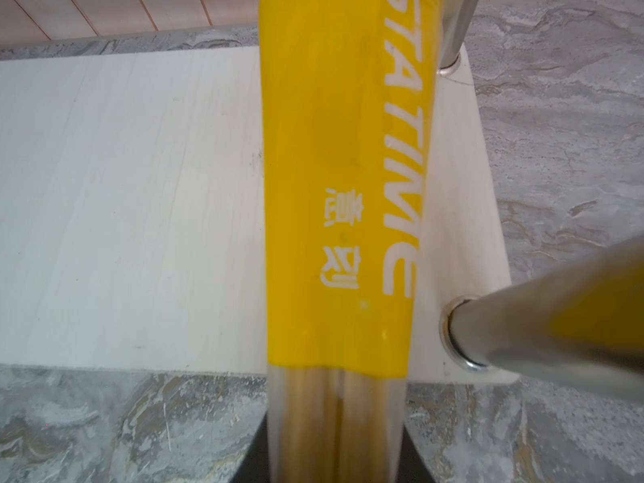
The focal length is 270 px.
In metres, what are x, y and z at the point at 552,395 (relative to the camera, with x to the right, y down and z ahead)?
(0.148, 0.092, 0.171)

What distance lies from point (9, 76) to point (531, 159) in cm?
41.4

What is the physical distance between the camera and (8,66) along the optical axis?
0.21 metres

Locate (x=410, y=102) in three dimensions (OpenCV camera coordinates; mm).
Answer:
(28, -42, 86)

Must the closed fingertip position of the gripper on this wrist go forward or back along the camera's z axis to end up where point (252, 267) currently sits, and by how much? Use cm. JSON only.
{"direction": "forward", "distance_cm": 5.0}

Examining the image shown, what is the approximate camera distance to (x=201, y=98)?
0.603ft

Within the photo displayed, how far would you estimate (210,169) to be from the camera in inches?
6.53

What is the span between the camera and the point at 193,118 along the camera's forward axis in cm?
17.9

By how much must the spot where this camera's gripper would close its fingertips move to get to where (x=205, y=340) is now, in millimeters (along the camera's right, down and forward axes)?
(-60, -4, 40)

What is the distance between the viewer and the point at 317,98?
0.09 m

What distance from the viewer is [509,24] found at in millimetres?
265

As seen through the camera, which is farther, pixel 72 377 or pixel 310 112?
pixel 72 377

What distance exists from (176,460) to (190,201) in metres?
0.16

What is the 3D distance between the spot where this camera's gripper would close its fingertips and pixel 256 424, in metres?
0.12

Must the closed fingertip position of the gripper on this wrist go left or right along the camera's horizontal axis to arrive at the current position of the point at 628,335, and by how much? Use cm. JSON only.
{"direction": "right", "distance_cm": 5.4}

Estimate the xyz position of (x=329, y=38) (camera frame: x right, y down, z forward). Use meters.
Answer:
(0.002, -0.062, 0.088)

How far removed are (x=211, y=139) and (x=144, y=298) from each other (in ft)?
0.31

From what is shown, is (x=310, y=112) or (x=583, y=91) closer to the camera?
(x=310, y=112)

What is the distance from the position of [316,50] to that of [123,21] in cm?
37.7

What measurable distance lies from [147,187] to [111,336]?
80 millimetres

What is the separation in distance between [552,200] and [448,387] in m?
0.16

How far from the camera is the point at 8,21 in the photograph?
0.32m

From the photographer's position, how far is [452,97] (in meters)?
0.17

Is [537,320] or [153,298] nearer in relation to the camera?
[537,320]

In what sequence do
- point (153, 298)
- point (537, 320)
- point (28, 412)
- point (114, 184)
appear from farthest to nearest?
point (28, 412), point (114, 184), point (153, 298), point (537, 320)

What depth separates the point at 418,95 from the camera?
0.09m

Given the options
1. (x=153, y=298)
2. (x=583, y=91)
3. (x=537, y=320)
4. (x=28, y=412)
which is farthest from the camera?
(x=583, y=91)
